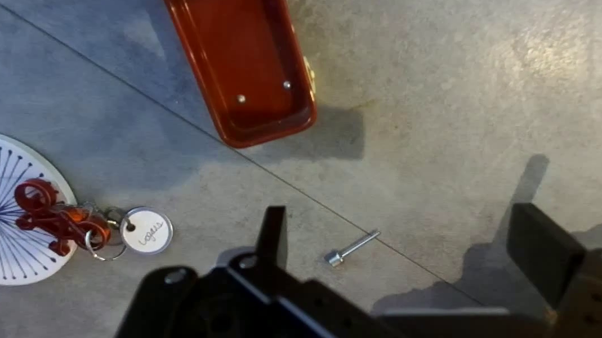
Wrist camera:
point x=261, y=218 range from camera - 10.5 inches.
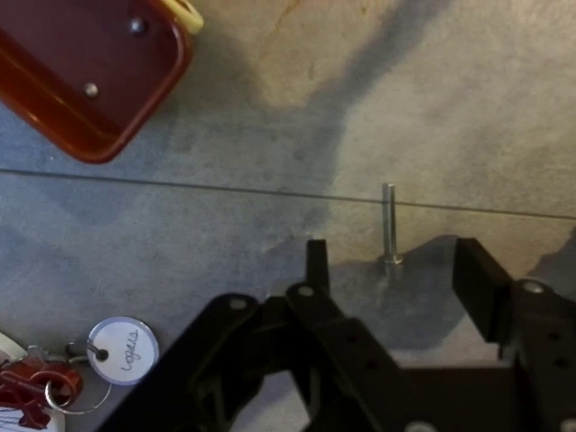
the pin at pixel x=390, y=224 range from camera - 6.7 inches.
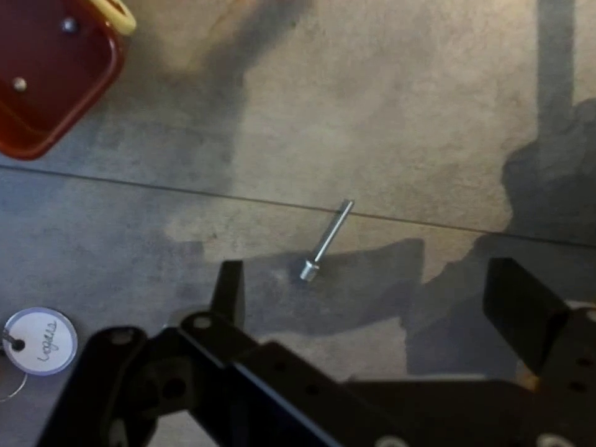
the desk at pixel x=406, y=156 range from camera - 7.1 inches.
